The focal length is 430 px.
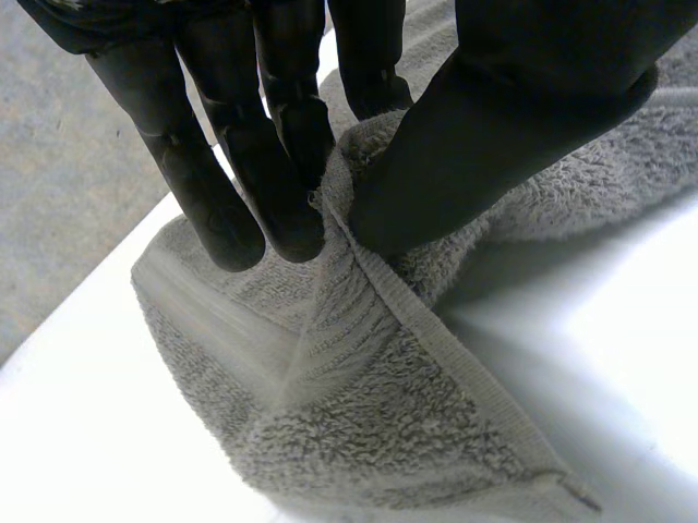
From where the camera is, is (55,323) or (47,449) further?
(55,323)

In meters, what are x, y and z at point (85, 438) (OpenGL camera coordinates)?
(-0.211, -0.139, -0.338)

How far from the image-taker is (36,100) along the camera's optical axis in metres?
0.517

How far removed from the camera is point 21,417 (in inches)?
17.06

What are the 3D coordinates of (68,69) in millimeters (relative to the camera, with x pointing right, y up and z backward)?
(-349, 243, -525)

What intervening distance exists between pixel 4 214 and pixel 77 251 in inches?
3.57

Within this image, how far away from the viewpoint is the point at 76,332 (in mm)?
491

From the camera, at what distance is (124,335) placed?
42.0 cm

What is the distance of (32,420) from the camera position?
1.363ft

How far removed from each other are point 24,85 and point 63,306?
280 millimetres

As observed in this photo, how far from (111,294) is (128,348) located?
5.40 inches

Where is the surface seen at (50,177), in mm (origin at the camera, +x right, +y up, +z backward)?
(-385, 114, -546)

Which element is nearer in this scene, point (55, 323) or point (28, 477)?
point (28, 477)

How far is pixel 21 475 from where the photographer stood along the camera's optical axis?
35.9 cm

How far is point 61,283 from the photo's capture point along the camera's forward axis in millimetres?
585

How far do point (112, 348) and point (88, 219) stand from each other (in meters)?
0.253

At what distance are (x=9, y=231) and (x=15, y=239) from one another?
0.012m

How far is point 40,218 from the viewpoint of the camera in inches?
21.73

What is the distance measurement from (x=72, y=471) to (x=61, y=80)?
1.509 ft

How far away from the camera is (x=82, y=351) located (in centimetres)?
45.1
